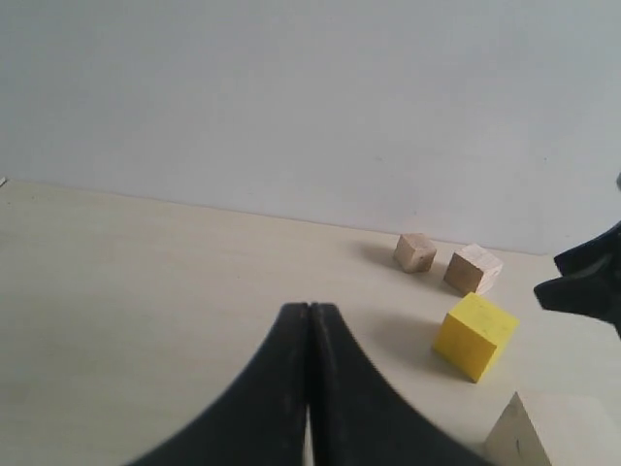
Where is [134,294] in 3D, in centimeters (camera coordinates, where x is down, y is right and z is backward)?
(9.5, -19.9, -54.8)

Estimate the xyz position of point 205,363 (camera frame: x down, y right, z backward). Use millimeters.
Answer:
(154, -104, -485)

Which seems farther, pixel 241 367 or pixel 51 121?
pixel 51 121

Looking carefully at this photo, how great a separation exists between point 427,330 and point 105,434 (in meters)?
0.364

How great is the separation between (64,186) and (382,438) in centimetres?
74.3

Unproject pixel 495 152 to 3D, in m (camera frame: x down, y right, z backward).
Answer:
(-0.083, 0.265, -0.683)

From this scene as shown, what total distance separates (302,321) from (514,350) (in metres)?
0.558

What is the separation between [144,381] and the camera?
1.498 ft

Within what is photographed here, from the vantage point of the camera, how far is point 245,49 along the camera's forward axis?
0.600m

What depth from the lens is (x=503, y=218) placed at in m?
0.746

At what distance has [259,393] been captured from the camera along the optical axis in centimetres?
7.7

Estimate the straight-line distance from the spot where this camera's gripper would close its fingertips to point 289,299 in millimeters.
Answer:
474

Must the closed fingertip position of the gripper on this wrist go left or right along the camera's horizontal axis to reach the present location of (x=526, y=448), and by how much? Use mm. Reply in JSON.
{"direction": "right", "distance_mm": 179}

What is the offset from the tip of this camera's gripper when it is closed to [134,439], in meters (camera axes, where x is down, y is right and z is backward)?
(0.161, -0.149, -0.289)

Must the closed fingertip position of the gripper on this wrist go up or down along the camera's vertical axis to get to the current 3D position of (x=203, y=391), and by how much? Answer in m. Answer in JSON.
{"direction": "down", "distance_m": 0.140}

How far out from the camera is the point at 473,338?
1.681ft

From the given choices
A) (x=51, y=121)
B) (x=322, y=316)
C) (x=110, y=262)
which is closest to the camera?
(x=322, y=316)

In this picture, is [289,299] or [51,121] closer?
[289,299]

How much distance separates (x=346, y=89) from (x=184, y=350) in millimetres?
377

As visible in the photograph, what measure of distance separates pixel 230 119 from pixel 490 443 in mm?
483

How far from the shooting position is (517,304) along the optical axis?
66.1cm

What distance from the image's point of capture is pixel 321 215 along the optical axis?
2.425 feet

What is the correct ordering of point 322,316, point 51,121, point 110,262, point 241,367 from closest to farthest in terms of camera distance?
point 322,316
point 241,367
point 110,262
point 51,121

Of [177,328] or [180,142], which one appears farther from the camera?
[180,142]

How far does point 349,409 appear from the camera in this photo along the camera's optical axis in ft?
0.238

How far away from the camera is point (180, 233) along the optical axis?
2.163 ft
